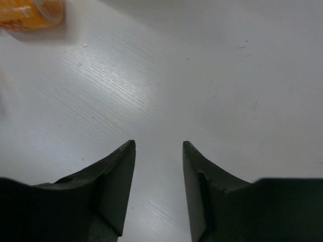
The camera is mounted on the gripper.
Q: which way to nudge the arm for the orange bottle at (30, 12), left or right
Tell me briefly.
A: Left, judging by the image.
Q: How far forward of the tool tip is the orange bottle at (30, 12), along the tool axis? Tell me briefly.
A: Approximately 175 mm.
